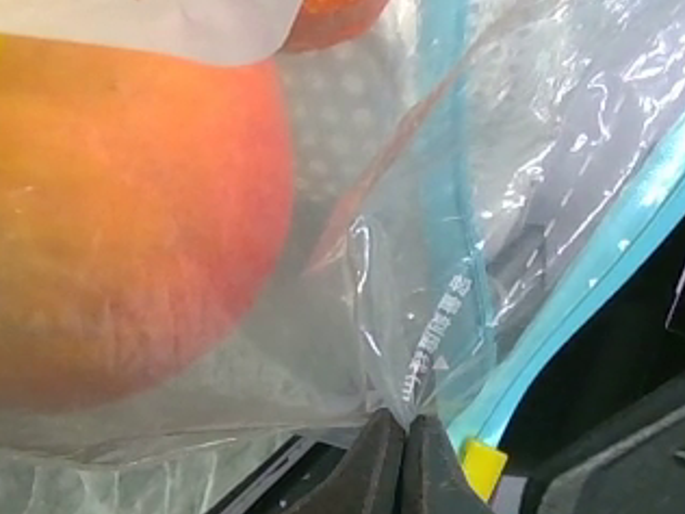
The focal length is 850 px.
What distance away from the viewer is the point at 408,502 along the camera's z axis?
0.103 meters

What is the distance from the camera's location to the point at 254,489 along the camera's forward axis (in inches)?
13.00

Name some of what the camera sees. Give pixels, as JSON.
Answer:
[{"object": "little yellow slider", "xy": [484, 463]}]

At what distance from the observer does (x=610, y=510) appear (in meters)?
0.158

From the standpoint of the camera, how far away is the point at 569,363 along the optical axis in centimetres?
21.4

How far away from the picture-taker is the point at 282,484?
13.67 inches

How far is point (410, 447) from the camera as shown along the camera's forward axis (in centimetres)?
12.4

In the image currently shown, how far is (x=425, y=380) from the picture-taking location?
14.9 cm

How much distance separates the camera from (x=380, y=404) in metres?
0.146
